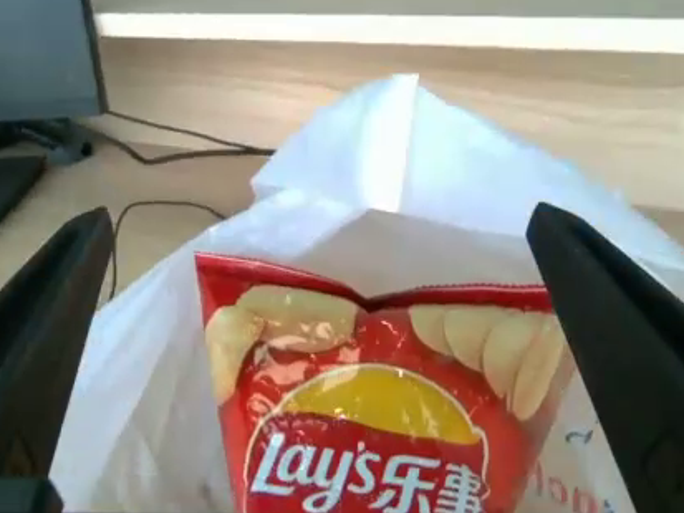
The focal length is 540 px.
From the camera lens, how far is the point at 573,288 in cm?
11.3

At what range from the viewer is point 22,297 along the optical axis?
85 mm

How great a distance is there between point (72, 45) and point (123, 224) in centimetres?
14.7

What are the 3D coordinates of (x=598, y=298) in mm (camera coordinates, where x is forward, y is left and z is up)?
(104, -46, -8)

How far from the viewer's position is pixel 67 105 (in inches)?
13.43

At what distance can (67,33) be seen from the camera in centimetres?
32.1

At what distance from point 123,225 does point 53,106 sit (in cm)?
11.2

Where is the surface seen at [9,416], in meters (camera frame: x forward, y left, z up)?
(0.070, 0.045, -0.022)

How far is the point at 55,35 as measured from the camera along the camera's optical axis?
0.320 meters

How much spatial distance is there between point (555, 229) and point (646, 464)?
1.99 inches

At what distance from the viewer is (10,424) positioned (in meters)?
0.070

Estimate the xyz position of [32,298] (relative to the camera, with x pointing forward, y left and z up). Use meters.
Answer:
(0.086, 0.052, -0.007)

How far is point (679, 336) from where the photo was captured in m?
0.092

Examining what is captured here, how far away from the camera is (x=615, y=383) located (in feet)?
0.322

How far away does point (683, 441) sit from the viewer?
8.1cm
